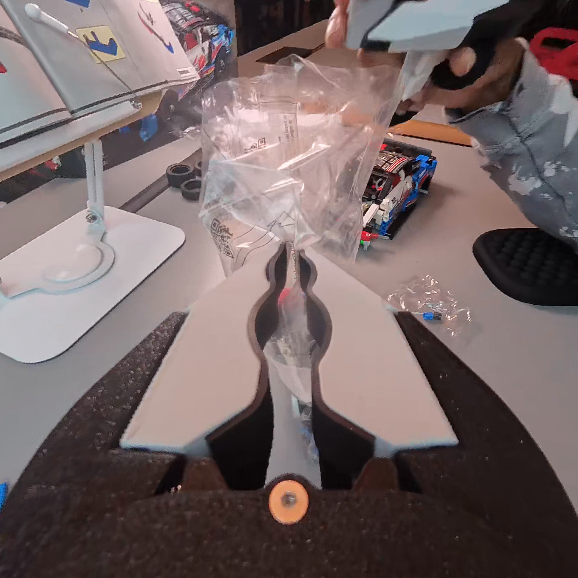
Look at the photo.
Between the car box at (198, 20) and the white stand at (61, 271), the one more in the foreground is the white stand.
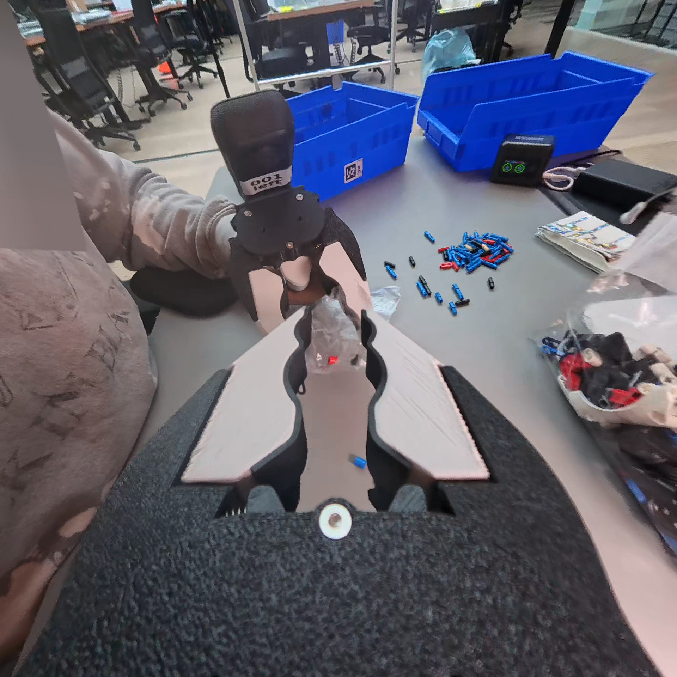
Between the sleeve at (146, 219) and the bag at (331, 329), the one more in the foreground is the bag.
